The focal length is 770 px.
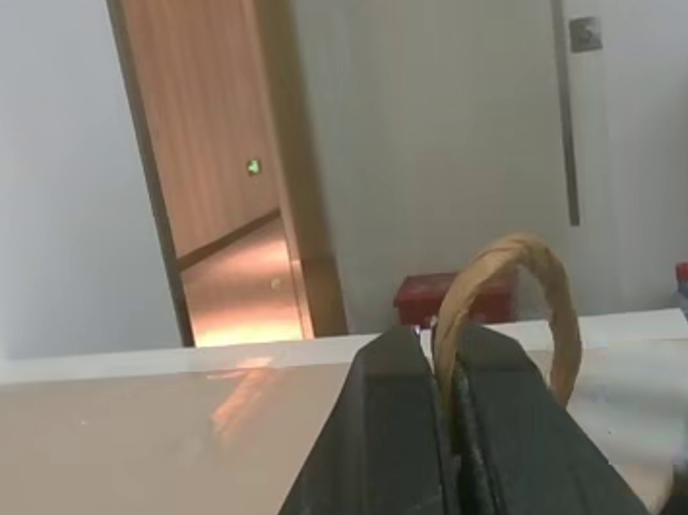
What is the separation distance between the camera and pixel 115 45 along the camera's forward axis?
4.097ft

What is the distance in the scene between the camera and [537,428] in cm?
6.9

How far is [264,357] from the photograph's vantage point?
812mm

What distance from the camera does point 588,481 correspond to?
0.064 m

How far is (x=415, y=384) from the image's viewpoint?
75mm

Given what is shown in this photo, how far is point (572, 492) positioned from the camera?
0.205ft

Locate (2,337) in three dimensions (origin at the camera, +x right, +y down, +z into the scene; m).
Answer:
(-0.422, 0.100, 0.945)

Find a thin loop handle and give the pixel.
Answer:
[504, 299]

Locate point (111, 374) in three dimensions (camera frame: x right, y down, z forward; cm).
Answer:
(-25.4, 12.8, 83.2)

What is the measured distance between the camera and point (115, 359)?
88.1 cm

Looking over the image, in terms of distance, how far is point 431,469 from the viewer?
0.210ft
